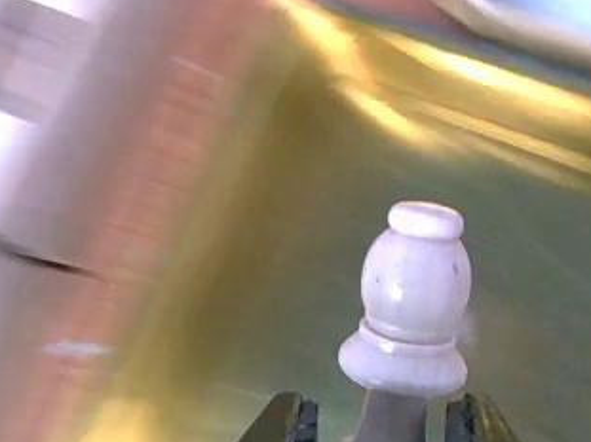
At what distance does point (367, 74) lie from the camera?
17.4 centimetres

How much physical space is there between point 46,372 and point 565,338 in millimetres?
131

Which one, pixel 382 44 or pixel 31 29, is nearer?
pixel 382 44

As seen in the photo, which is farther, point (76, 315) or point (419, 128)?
point (76, 315)

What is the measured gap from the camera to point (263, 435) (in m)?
0.08

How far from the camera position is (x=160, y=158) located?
204 millimetres

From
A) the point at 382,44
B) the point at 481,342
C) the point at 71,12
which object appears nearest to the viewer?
the point at 382,44

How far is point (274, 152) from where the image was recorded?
7.58 inches

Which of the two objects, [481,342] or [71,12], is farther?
[71,12]

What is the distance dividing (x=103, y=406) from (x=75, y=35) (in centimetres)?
9.4

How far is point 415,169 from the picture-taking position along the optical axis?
0.586 feet

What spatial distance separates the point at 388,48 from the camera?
145 millimetres

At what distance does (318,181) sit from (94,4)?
72mm

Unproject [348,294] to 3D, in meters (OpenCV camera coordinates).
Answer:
(0.013, 0.017, 0.178)

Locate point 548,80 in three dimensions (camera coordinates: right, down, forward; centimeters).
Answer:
(4.5, -2.5, 12.6)

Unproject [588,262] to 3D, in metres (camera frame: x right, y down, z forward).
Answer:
(0.066, 0.009, 0.162)

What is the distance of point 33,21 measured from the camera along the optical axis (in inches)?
7.65

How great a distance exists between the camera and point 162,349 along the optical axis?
0.19 meters

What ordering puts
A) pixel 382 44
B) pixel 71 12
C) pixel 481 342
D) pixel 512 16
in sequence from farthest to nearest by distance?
pixel 71 12
pixel 481 342
pixel 382 44
pixel 512 16

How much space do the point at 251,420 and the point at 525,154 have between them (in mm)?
90

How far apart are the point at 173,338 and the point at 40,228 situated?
42 millimetres

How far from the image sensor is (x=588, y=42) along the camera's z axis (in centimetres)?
11.7

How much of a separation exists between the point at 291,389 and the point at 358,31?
0.09m
